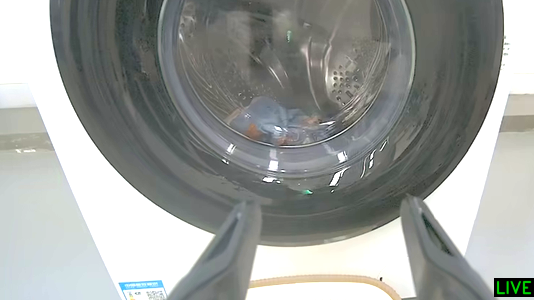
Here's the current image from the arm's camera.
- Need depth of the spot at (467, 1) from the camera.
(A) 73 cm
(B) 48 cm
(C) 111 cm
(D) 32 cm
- D
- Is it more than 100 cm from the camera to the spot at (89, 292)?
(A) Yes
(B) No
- B
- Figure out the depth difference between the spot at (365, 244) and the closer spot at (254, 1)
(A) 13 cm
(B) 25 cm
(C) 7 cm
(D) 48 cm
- A
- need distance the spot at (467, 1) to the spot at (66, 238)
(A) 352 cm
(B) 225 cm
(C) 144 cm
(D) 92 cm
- D
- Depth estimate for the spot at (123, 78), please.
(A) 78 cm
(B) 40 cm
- B
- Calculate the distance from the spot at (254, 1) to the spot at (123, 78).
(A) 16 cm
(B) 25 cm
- A
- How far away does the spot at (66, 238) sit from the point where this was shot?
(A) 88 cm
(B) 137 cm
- A
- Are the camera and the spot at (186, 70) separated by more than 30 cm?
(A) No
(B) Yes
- B
